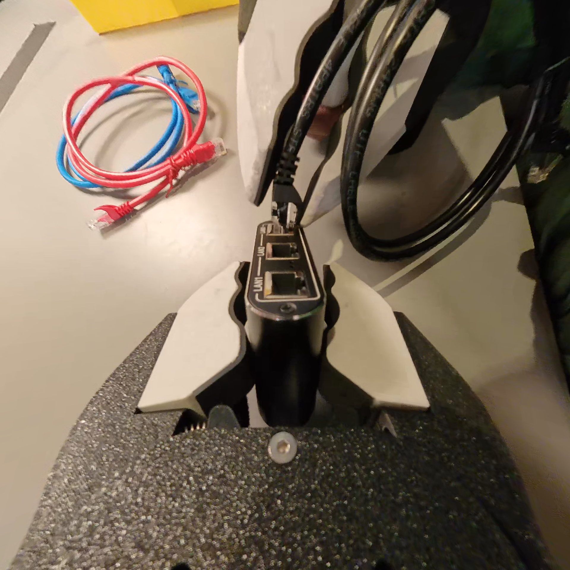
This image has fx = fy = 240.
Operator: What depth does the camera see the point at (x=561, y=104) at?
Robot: The camera is 0.132 meters from the point at (x=561, y=104).
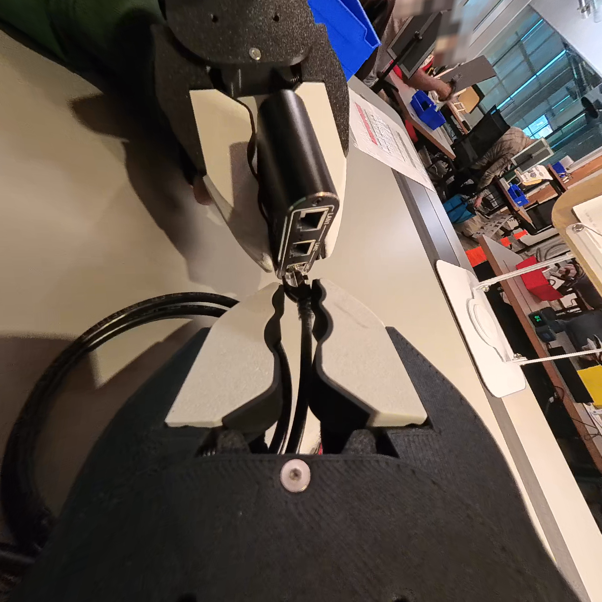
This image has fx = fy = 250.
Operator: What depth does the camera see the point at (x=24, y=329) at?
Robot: The camera is 0.117 meters from the point at (x=24, y=329).
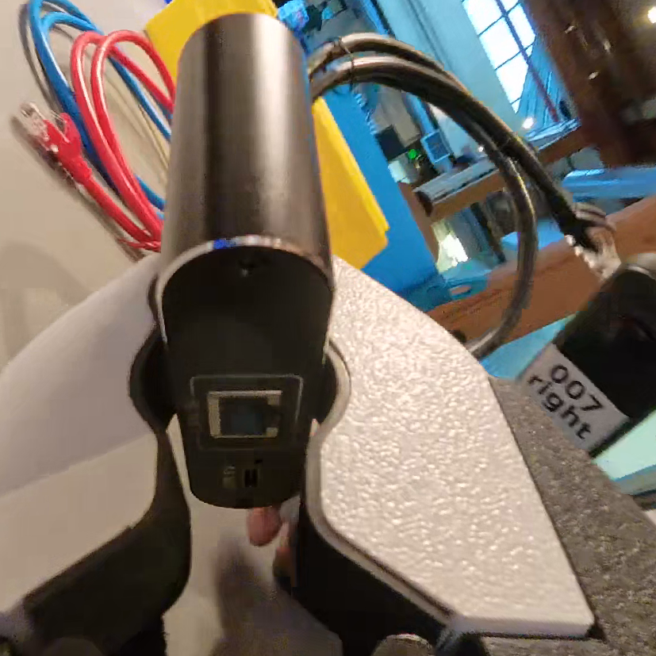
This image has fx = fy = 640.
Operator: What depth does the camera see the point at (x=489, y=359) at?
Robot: The camera is 4.233 meters from the point at (x=489, y=359).
